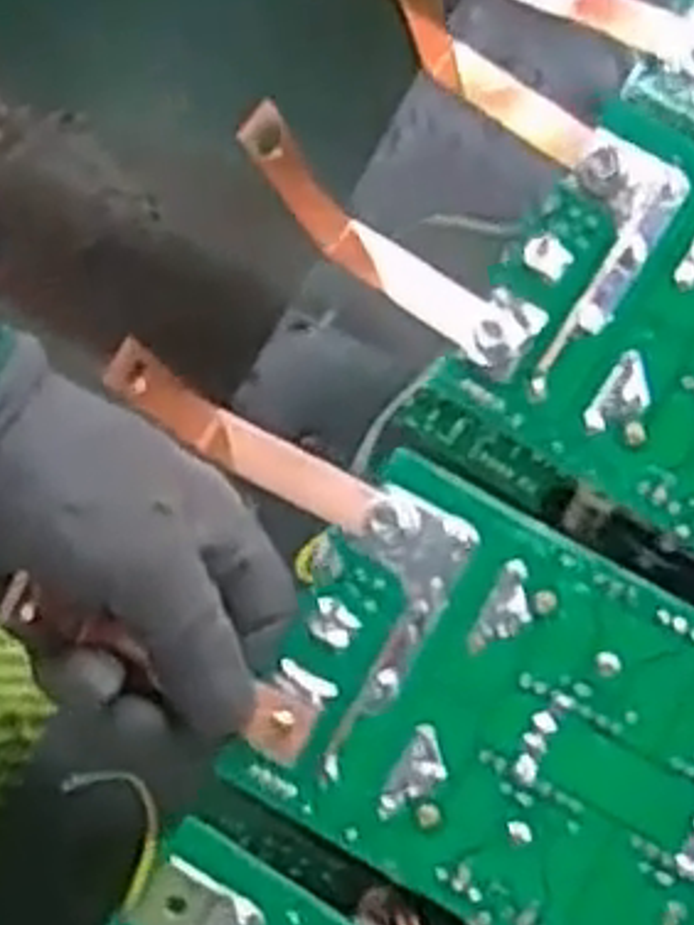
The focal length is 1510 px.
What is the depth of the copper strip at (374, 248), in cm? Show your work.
Opposite edges: (241, 124), (472, 344)
Physical size ≈ 10.0 cm
Apparent size = √((472 - 241)² + (344 - 124)²) = 319 px
Distance = focal length × physical size / apparent size = 1510 × 10.0 / 319 = 47.3 cm
